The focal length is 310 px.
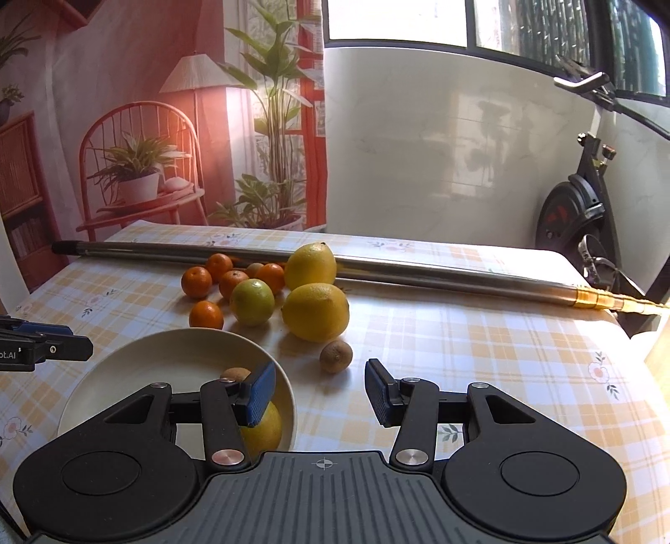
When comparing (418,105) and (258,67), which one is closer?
(258,67)

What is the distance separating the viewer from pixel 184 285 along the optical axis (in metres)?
0.349

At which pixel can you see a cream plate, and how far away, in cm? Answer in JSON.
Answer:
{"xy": [168, 352], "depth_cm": 26.4}

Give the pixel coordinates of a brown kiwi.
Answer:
(235, 373)

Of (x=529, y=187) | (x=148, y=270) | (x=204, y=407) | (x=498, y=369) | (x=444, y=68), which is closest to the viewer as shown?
(x=204, y=407)

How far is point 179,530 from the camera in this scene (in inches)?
1.40

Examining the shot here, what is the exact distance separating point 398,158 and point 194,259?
3.706 ft

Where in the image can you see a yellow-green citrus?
(264, 427)

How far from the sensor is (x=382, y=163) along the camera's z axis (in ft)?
4.230

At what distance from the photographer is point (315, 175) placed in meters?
1.165

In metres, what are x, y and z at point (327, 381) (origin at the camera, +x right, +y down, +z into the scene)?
(0.004, 0.075, 0.256)

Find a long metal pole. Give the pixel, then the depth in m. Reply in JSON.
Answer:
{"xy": [419, 272], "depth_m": 0.353}

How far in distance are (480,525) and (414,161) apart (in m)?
1.416

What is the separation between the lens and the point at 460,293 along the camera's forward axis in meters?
0.351

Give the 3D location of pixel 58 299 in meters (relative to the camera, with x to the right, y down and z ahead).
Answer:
(-0.419, 0.012, 0.364)

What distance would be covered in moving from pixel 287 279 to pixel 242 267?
0.310 feet

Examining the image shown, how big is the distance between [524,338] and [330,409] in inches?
8.55

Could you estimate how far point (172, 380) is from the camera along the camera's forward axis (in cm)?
24.8

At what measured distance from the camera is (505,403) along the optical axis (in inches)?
2.94

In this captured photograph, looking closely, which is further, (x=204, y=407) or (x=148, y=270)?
(x=148, y=270)

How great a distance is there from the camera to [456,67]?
38.16 inches
